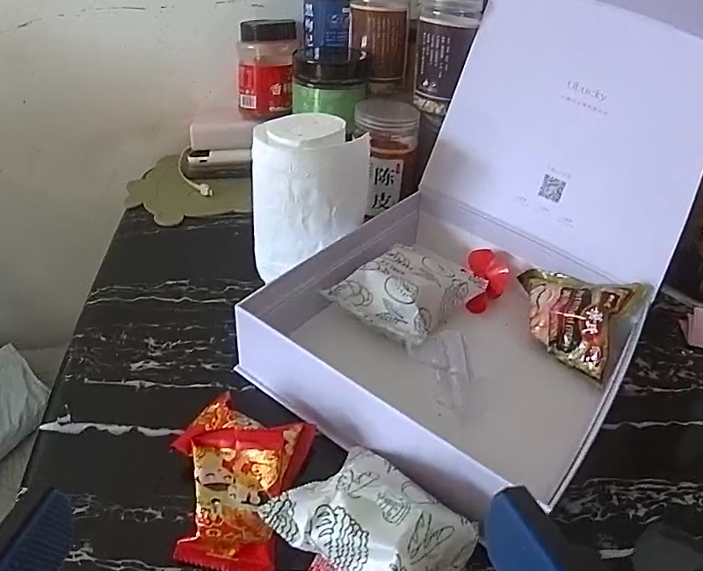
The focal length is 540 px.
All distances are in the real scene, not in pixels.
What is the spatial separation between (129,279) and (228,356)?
133 mm

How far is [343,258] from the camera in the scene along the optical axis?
41.5 centimetres

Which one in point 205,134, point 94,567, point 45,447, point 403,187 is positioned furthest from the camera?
point 205,134

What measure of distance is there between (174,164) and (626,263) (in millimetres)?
499

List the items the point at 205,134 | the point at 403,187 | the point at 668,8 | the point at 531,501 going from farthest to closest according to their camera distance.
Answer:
the point at 205,134
the point at 403,187
the point at 668,8
the point at 531,501

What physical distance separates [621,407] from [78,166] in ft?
2.16

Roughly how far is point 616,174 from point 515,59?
131mm

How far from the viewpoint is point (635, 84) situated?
1.234 feet

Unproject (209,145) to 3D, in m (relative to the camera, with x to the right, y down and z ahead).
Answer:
(-0.153, -0.157, 0.567)

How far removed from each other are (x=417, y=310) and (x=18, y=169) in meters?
0.57

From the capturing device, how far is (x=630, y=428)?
354mm

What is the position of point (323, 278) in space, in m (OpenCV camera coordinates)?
(-0.020, -0.006, 0.401)

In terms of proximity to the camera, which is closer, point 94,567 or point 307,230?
point 94,567

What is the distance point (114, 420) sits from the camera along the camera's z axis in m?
0.32

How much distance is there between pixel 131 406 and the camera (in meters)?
0.33

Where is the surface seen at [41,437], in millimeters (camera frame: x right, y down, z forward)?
(-205, 99, 306)

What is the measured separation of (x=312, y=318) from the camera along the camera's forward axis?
0.41 metres

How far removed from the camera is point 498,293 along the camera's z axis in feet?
1.42

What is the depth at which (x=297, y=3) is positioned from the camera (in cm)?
54.2

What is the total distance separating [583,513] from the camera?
0.972ft

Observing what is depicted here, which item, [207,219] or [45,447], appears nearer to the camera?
[45,447]

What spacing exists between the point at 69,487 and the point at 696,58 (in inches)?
21.86
